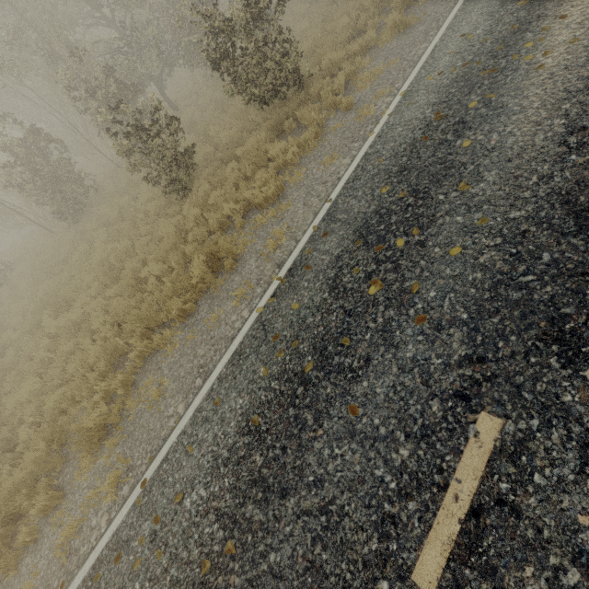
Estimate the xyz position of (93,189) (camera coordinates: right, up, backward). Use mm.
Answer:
(-11779, 6172, -17250)

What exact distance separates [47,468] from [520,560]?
7552mm

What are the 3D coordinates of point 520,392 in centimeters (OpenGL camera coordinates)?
(204, -89, -266)

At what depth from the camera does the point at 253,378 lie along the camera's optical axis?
14.5 ft

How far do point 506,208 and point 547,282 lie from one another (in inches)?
45.8

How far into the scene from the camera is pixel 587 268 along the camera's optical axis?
290 centimetres

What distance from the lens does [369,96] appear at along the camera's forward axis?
7.49 m

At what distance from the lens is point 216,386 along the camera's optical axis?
477 cm

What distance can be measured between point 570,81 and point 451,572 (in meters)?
6.14

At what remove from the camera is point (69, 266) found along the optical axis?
1248 centimetres

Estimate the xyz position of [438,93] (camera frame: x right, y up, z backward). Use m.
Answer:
(2.79, 3.90, -5.71)

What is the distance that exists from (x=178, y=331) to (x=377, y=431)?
15.7 ft

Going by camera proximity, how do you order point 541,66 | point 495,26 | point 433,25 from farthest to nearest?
point 433,25 → point 495,26 → point 541,66

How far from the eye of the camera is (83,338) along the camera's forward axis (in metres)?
8.45

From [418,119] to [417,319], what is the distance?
431 cm

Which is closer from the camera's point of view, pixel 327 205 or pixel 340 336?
pixel 340 336

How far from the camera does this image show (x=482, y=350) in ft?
9.82

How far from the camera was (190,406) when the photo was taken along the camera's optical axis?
486 cm

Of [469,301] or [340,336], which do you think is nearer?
[469,301]

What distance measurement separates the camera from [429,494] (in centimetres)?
262

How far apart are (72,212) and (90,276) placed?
7.92 metres

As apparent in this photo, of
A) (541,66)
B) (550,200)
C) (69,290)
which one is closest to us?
(550,200)

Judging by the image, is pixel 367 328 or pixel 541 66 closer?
pixel 367 328
